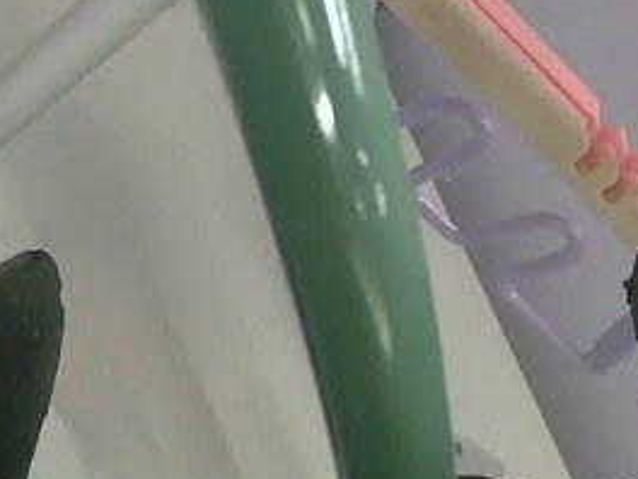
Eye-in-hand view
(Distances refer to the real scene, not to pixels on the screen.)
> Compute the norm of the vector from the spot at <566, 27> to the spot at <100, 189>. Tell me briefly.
Roughly 45.4 centimetres.
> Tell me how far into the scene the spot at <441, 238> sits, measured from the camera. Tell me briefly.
Looks like 90.2 centimetres.
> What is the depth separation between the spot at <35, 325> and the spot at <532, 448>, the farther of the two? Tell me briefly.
Close to 73.4 centimetres.
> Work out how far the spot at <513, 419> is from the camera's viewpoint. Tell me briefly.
Approximately 87.7 centimetres.
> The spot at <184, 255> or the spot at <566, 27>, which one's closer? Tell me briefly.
Closer: the spot at <184, 255>
